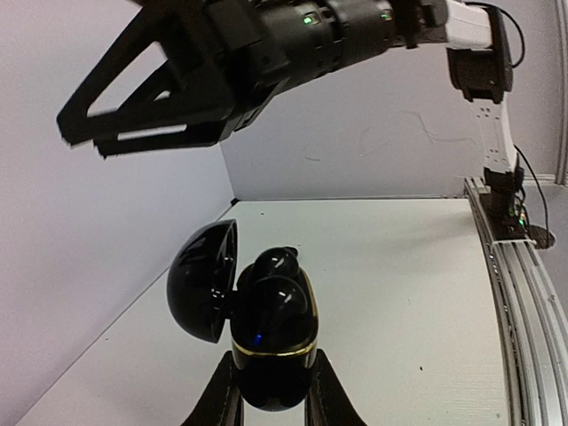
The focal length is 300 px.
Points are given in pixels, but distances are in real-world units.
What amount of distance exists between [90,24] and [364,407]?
84.8 centimetres

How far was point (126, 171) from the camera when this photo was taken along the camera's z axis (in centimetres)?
62.8

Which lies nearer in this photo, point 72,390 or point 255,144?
point 72,390

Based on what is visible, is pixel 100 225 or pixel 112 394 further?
pixel 100 225

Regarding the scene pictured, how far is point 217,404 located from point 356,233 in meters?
0.646

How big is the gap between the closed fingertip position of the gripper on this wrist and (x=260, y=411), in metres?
0.325

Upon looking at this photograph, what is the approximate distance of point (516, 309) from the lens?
1.144 ft

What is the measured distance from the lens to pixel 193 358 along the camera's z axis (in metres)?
0.443

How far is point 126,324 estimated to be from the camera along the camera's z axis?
0.546 meters

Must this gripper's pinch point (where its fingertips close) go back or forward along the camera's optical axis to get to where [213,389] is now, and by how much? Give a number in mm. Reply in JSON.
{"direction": "back", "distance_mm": 25}

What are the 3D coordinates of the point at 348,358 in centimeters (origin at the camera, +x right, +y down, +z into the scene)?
(10.3, 21.5, 38.5)

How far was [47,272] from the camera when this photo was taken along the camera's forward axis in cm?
44.5

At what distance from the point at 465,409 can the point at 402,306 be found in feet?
0.681

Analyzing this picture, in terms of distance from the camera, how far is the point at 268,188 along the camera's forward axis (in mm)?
978

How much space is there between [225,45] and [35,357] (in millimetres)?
627

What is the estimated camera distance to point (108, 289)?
0.577m

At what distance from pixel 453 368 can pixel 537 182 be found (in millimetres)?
644

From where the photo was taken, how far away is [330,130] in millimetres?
818

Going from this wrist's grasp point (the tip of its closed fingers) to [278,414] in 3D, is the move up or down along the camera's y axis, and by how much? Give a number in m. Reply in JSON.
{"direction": "down", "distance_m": 0.215}

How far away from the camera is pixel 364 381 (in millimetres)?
346

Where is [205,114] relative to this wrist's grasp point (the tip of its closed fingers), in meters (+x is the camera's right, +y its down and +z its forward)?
(-0.028, -0.090, 0.021)

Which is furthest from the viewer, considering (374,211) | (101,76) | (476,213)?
(374,211)

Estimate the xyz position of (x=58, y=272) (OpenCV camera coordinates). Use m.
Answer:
(-0.419, 0.123, 0.467)

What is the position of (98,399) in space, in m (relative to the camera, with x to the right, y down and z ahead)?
(-0.298, 0.321, 0.374)

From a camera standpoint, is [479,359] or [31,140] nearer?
[479,359]

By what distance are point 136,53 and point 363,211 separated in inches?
28.25

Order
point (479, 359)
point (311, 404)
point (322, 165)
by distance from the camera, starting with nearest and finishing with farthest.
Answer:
point (311, 404) → point (479, 359) → point (322, 165)
